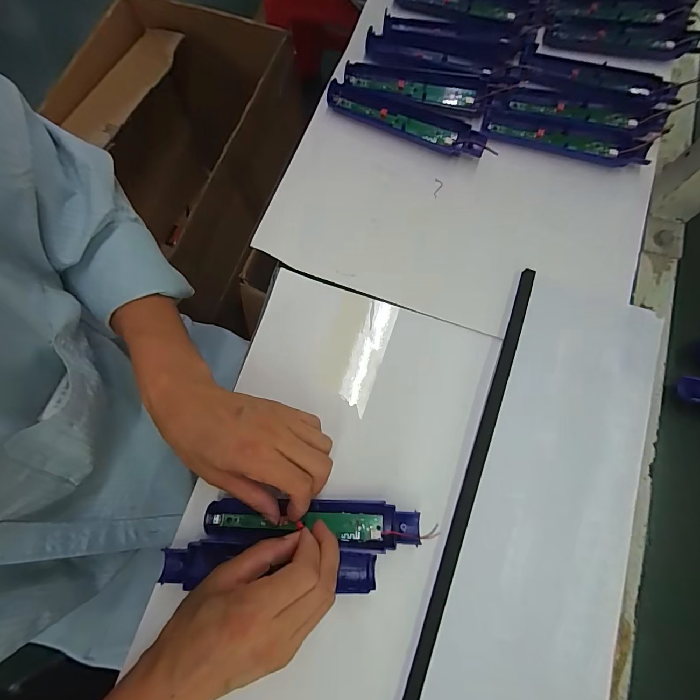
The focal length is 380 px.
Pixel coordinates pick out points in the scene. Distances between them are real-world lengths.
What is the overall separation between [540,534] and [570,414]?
0.355ft

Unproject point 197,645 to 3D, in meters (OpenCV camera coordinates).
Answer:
(-0.094, 0.184, 0.226)

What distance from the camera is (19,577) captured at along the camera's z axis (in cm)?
29.1

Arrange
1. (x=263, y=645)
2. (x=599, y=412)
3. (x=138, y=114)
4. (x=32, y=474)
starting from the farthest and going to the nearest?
(x=138, y=114) > (x=599, y=412) > (x=32, y=474) > (x=263, y=645)

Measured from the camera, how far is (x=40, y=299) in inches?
11.19

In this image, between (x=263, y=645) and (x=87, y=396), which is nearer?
(x=263, y=645)

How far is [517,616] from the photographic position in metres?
0.30

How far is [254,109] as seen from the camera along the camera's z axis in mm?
722

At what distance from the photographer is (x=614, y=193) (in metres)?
0.41

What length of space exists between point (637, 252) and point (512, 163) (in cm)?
15.8

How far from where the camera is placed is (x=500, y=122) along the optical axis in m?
0.43

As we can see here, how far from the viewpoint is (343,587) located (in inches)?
11.67

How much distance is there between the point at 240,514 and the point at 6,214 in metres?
0.27

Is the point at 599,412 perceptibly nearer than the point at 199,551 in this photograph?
No

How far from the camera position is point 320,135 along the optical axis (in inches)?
16.76

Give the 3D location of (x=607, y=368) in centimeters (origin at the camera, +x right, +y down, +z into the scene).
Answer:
(24.0, 1.9, 35.4)

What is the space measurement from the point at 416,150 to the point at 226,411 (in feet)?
1.09

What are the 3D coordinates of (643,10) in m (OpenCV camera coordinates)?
(0.353, -0.405, 0.478)

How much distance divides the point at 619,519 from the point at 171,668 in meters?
0.35

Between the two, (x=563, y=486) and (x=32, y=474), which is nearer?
(x=32, y=474)

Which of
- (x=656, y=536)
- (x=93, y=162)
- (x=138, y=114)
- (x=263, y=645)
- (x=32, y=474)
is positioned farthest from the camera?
(x=138, y=114)

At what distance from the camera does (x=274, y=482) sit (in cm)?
27.0

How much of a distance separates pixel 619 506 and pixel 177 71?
1.21 meters
